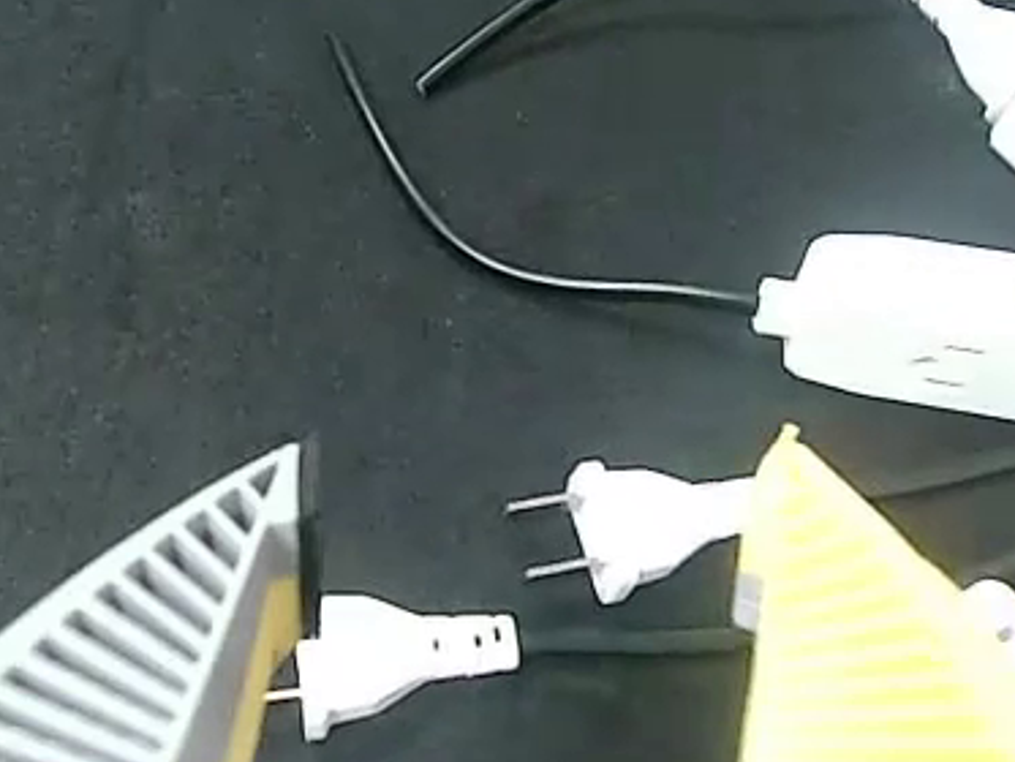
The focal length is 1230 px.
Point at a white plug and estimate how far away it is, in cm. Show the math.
Position in the image: (918, 322)
Endpoints: (911, 402), (933, 243)
Apparent size = √((933 − 911)² + (402 − 243)²) = 161 px
Real size ≈ 3.1 cm
Depth = focal length × real size / apparent size = 1230 × 3.1 / 161 = 23.7 cm
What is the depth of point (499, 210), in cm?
26.5
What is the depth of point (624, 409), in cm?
24.1
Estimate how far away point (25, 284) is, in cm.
25.2
